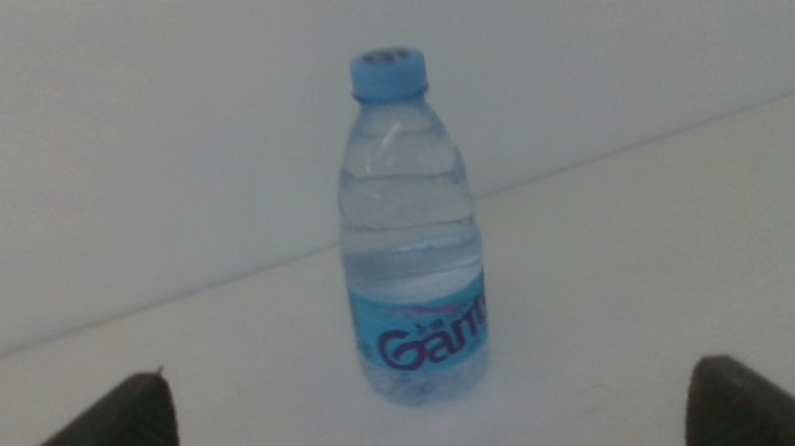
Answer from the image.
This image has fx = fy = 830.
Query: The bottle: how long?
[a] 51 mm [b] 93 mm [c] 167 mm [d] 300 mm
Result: [c]
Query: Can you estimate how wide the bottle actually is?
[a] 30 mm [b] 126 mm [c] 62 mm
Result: [c]
